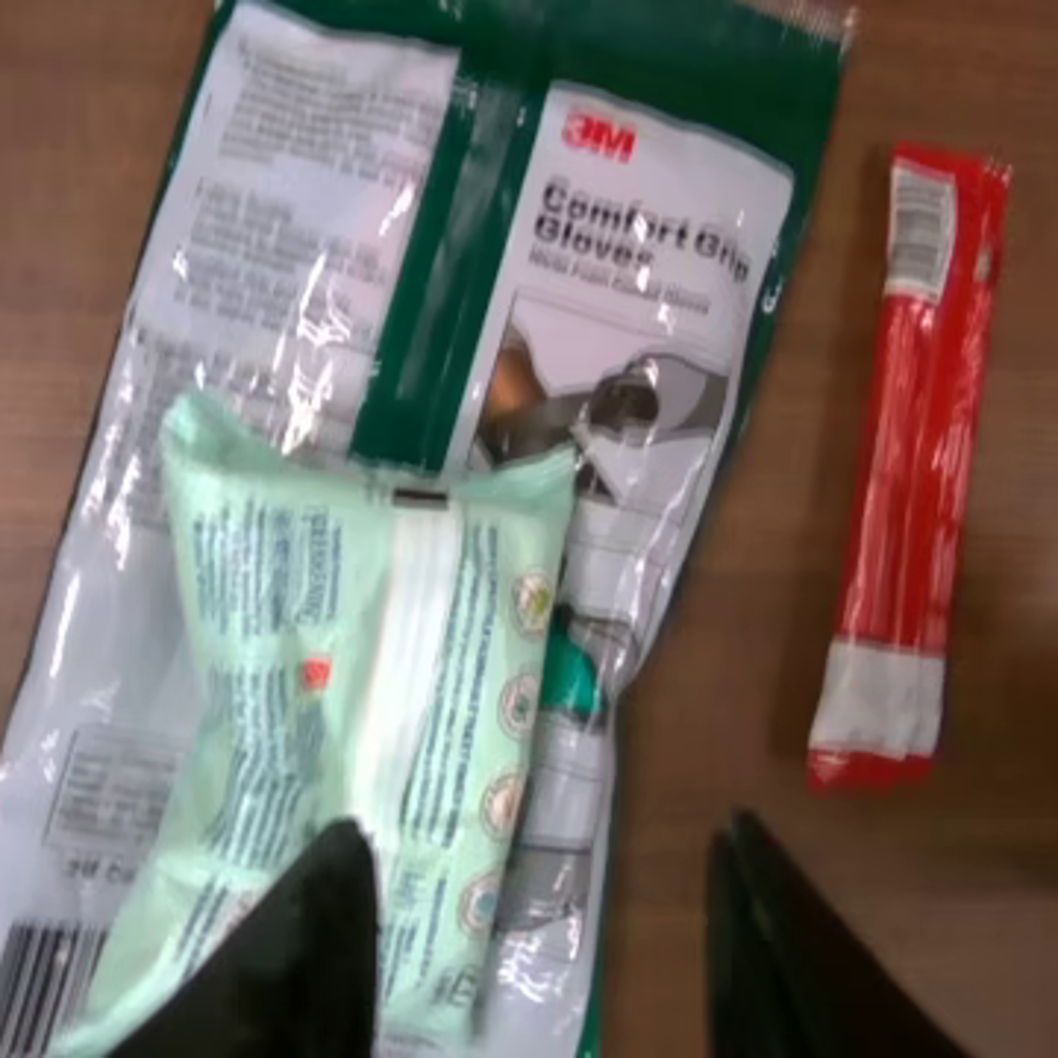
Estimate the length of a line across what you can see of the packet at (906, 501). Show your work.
True size: about 15.3 cm
Endpoints: (866, 787), (956, 156)
Size in pixels = sqrt((956 - 866)^2 + (787 - 156)^2) = 637 px
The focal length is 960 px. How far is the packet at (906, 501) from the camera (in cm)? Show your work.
Distance = focal length * true size / size in pixels = 960 * 15.3 / 637 = 23.1 cm
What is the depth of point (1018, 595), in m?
0.235
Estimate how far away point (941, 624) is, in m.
0.219
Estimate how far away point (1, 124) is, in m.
0.206
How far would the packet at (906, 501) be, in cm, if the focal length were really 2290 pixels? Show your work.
Distance = focal length * true size / size in pixels = 2290 * 15.3 / 637 = 55.0 cm
